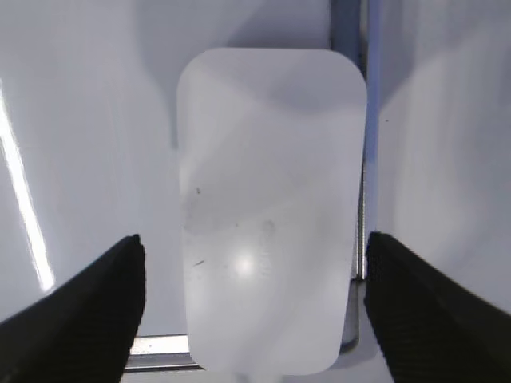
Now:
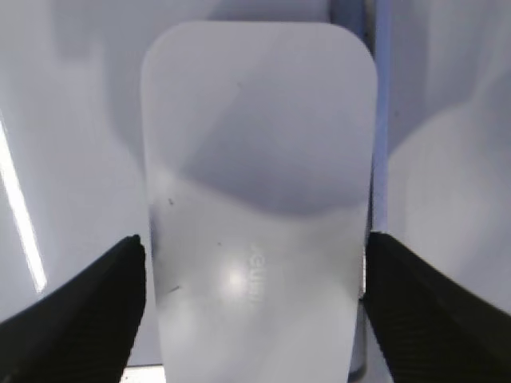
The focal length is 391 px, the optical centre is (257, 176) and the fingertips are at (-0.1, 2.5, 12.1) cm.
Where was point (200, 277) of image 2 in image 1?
[220, 254]
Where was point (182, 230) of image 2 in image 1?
[204, 213]
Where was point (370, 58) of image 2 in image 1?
[362, 79]
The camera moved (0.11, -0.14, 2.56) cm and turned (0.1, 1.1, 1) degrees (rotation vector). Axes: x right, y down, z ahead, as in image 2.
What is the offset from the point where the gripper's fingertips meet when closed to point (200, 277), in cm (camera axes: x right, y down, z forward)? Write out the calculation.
Match in image 1: (220, 254)
Lens distortion: small
Without the rotation = (220, 254) rotated by (-0.1, -1.1, -1) degrees = (214, 256)
Shift in y = 256 - 277 = -21 px
Pixels from centre = 256 - 176 = 80 px
Depth = (focal length × move down - pixels from centre × move ahead) / shift = (391 × (-0.14) - 80 × 2.56) / (-21) = (-54.74 - 204.8) / (-21) = -259.54 / (-21) = 12.4 cm
Right of the camera = (x - centre x) × depth / focal length = (200 - 257) × 12.4 / 391 = -1.8 cm
Down from the camera = (y - centre y) × depth / focal length = (277 - 176) × 12.4 / 391 = 3.2 cm
From the fingertips = (right, down, depth) - fingertips = (-1.8, 3.2, 12.4) - (-0.1, 2.5, 12.1) = (-1.7, 0.7, 0.3) cm
Between the fingers? yes
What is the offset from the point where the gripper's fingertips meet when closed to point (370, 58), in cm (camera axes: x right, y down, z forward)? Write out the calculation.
Match in image 1: (362, 79)
Lens distortion: small
Without the rotation = (362, 79) rotated by (-0.1, -1.1, -1) degrees = (352, 78)
Shift in y = 78 - 58 = 20 px
Pixels from centre = 78 - 176 = -98 px
Depth = (focal length × move down - pixels from centre × move ahead) / shift = (391 × (-0.14) - (-98) × 2.56) / 20 = (-54.74 - (-250.88)) / 20 = 196.14 / 20 = 9.8 cm
Right of the camera = (x - centre x) × depth / focal length = (370 - 257) × 9.8 / 391 = 2.8 cm
Down from the camera = (y - centre y) × depth / focal length = (58 - 176) × 9.8 / 391 = -3.0 cm
From the fingertips = (right, down, depth) - fingertips = (2.8, -3.0, 9.8) - (-0.1, 2.5, 12.1) = (2.9, -5.5, -2.3) cm
Between the fingers? no
